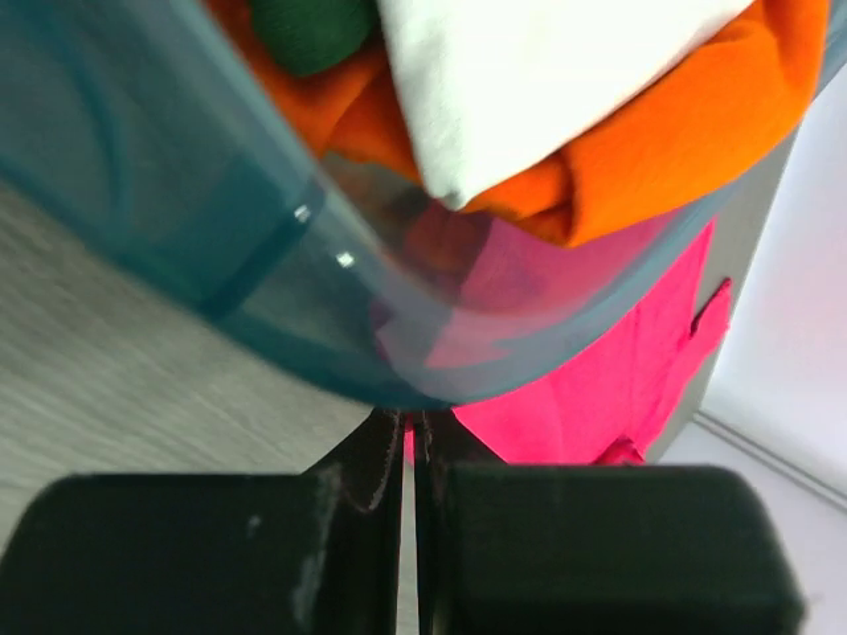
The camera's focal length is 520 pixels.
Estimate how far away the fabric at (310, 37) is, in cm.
7.2
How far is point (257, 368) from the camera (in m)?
0.160
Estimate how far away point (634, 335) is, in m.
0.436
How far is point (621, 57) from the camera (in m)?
0.090
